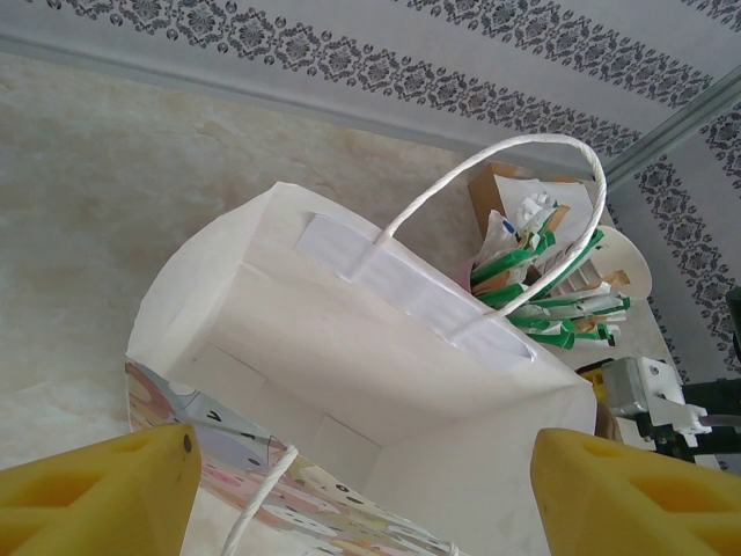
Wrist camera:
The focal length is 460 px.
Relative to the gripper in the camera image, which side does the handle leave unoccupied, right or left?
left

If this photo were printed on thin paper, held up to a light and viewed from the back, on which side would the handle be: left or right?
left

